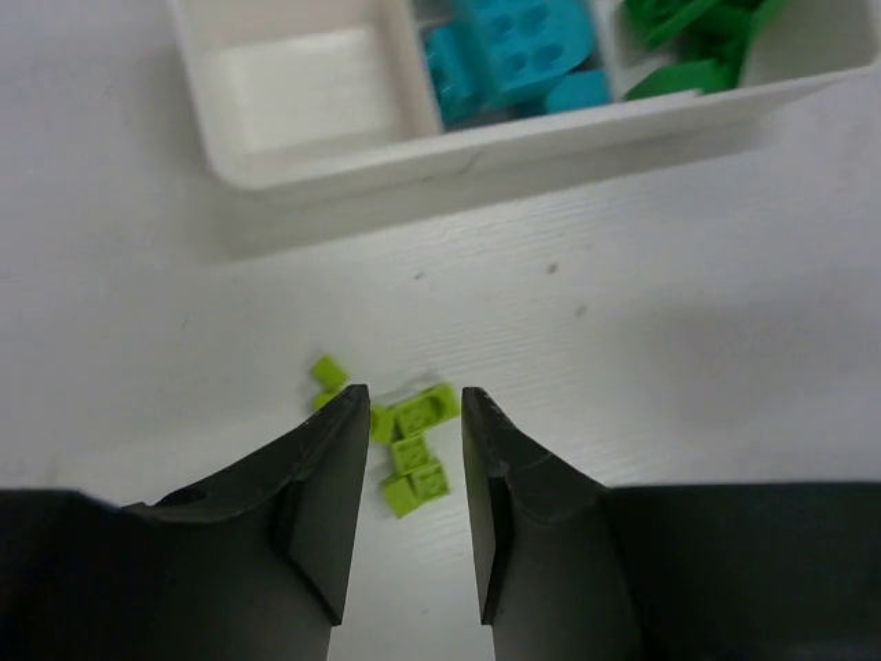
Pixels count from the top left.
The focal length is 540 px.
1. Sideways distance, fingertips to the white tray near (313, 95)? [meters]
Left: 0.055 meters
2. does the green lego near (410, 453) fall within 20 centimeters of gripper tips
Yes
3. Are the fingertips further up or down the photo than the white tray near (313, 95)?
Down
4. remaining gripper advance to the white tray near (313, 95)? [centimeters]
Around 16.6 centimeters
